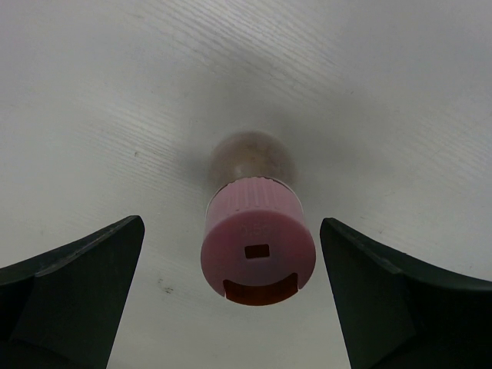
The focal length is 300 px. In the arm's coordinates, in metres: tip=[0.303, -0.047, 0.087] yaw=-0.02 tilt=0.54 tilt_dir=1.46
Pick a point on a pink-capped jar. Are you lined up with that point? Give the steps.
Pink-capped jar: pixel (258, 251)
Going straight down, the gripper lands at: (232, 223)
Offset right in the picture ~ 0.011 m
Offset up in the picture ~ 0.003 m
Picture right, in the arm's axes = (cos(yaw), sin(yaw)) = (cos(-0.02), sin(-0.02)) = (1.000, -0.020)
Picture up, in the arm's axes = (-sin(yaw), cos(yaw)) = (0.020, 1.000)
Move = offset right * picture right + offset up * picture up = 0.011 * (1.000, -0.020) + 0.003 * (0.020, 1.000) = (0.011, 0.003) m
Target = tip + move = (0.303, -0.047) + (0.011, 0.003) = (0.314, -0.044) m
Length of the move = sqrt(0.011**2 + 0.003**2) = 0.011 m
Lined up (within 0.02 m)? 0.011 < 0.02, so yes
